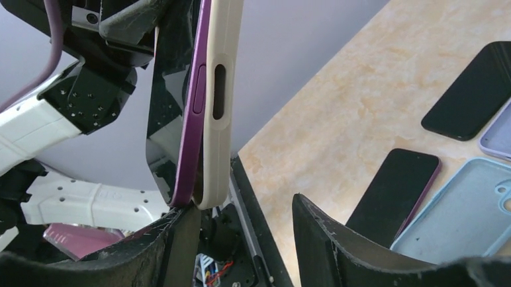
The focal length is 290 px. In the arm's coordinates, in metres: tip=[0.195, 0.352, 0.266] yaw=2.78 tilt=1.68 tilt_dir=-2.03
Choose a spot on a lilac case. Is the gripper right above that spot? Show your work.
Lilac case: at (507, 141)
Spot straight below the gripper: (247, 200)
Offset right in the image ≈ 0.167 m
Offset up in the image ≈ 0.147 m
Image right, in the arm's axes = (cos(yaw), sin(yaw)) = (cos(2.78), sin(2.78)) = (-0.935, 0.354)
Image up, in the arm's axes = (-sin(yaw), cos(yaw)) = (-0.354, -0.935)
Move = offset right × image right + offset up × image up = 0.167 × (-0.935, 0.354) + 0.147 × (-0.354, -0.935) = (-0.208, -0.078) m
New position = tip + move = (0.195, 0.352) + (-0.208, -0.078) = (-0.013, 0.274) m
Distance to move = √((-0.208)² + (-0.078)²) = 0.222 m
Lined up (within 0.02 m)? 0.222 ≥ 0.02, so no
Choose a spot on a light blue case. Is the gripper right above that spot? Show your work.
Light blue case: at (468, 221)
Spot straight below the gripper: (247, 200)
Offset right in the image ≈ 0.091 m
Offset up in the image ≈ 0.081 m, after correcting for the viewing angle (in raw pixels, the point is below the landing spot)
Image right, in the arm's axes = (cos(yaw), sin(yaw)) = (cos(2.78), sin(2.78)) = (-0.935, 0.354)
Image up, in the arm's axes = (-sin(yaw), cos(yaw)) = (-0.354, -0.935)
Move = offset right × image right + offset up × image up = 0.091 × (-0.935, 0.354) + 0.081 × (-0.354, -0.935) = (-0.114, -0.044) m
New position = tip + move = (0.195, 0.352) + (-0.114, -0.044) = (0.081, 0.308) m
Distance to move = √((-0.114)² + (-0.044)²) = 0.122 m
Lined up (within 0.02 m)? 0.122 ≥ 0.02, so no
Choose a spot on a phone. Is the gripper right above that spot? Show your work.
Phone: at (489, 81)
Spot straight below the gripper: (247, 200)
Offset right in the image ≈ 0.201 m
Offset up in the image ≈ 0.234 m
Image right, in the arm's axes = (cos(yaw), sin(yaw)) = (cos(2.78), sin(2.78)) = (-0.935, 0.354)
Image up, in the arm's axes = (-sin(yaw), cos(yaw)) = (-0.354, -0.935)
Move = offset right × image right + offset up × image up = 0.201 × (-0.935, 0.354) + 0.234 × (-0.354, -0.935) = (-0.271, -0.148) m
New position = tip + move = (0.195, 0.352) + (-0.271, -0.148) = (-0.076, 0.204) m
Distance to move = √((-0.271)² + (-0.148)²) = 0.309 m
Lined up (within 0.02 m)? 0.309 ≥ 0.02, so no
